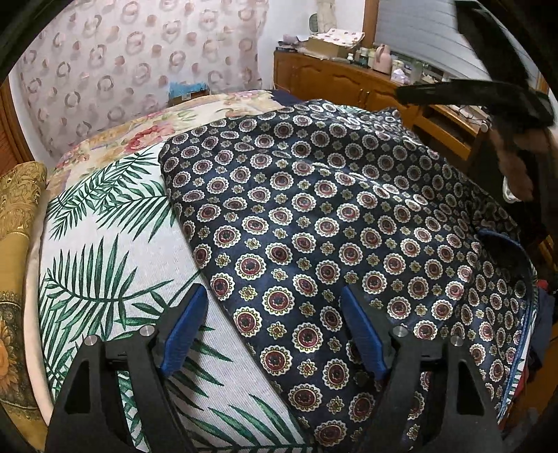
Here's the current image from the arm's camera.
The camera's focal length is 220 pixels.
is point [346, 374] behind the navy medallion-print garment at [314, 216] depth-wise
no
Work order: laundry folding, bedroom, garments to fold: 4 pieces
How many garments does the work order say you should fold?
The work order says to fold 4 pieces.
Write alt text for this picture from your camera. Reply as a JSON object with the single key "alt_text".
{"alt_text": "Patterned dark garment laid out on a bed with a green leaf-print sheet, seen past black and blue gripper fingers"}
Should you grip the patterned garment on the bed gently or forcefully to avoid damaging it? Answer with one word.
Gently
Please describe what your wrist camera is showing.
A dark garment with a round medallion print is spread on a bed with a leaf-patterned sheet, with gripper fingers in the foreground and a cluttered wooden cabinet behind.
